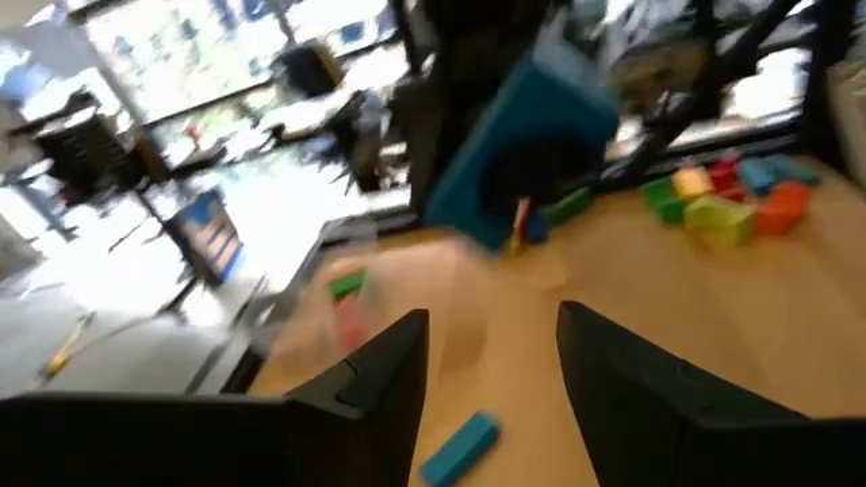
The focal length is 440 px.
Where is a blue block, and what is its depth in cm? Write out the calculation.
Position in the image: (470, 441)
Endpoints: (449, 439), (473, 463)
Span in the image = √((473 − 449)² + (463 − 439)²) = 34 px
Real span ≈ 2.7 cm
Depth = focal length × real span ÷ span in the image = 440 × 2.7 ÷ 34 = 34.9 cm
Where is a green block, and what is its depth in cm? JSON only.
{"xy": [573, 204], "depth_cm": 60.8}
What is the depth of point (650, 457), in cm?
6.5
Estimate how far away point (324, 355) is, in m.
0.51
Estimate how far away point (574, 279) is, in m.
0.51
